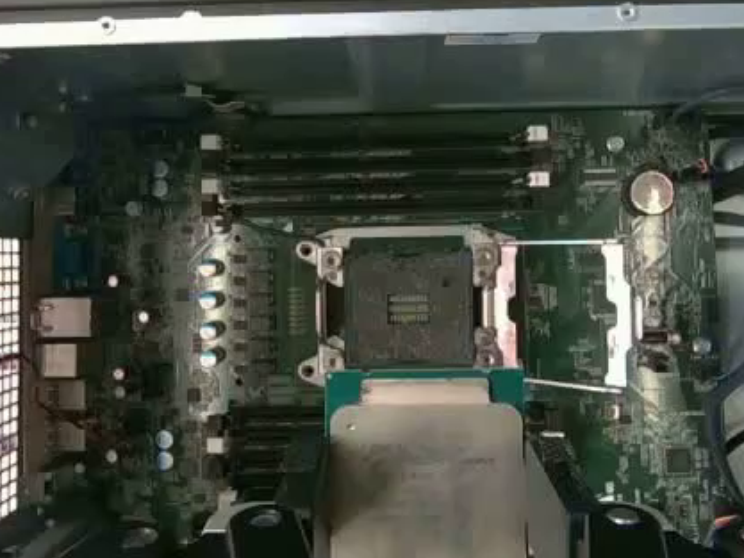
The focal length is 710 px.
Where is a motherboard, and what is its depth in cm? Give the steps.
Location: (250, 257)
Endpoints: (36, 325), (712, 325)
Apparent size = 712 - 36 = 676 px
True size ≈ 30.1 cm
Distance = focal length * true size / apparent size = 710 * 30.1 / 676 = 31.6 cm
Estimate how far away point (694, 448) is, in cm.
32.0
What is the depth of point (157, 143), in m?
0.34
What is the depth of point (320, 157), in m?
0.33
